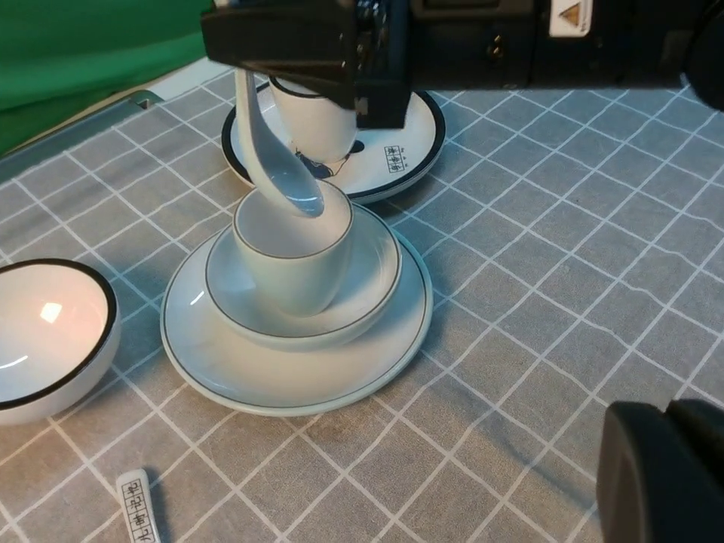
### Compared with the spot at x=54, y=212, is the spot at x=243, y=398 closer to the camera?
yes

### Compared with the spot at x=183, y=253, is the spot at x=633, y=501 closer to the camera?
yes

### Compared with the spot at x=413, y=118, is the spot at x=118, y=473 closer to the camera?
yes

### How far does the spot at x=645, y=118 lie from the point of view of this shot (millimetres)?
613

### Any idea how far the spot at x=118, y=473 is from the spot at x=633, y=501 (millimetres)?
364

